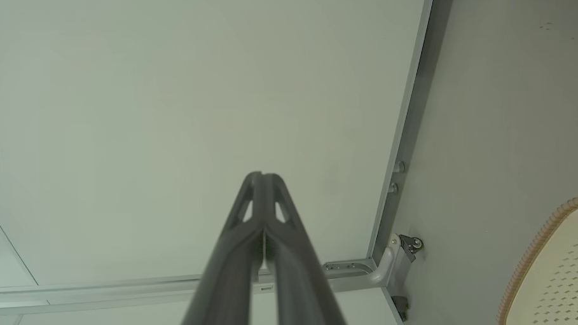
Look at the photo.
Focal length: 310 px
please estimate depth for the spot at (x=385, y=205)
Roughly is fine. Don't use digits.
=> one hundred six centimetres
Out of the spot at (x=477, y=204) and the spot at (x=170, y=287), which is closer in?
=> the spot at (x=477, y=204)
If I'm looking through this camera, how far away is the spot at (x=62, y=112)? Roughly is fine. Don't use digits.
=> seventy centimetres
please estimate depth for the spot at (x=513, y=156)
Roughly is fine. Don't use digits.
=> sixty-two centimetres
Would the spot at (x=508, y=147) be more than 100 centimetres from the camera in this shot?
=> no
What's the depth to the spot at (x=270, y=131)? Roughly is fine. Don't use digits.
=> eighty-two centimetres
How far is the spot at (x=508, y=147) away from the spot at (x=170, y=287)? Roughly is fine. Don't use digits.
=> one hundred one centimetres
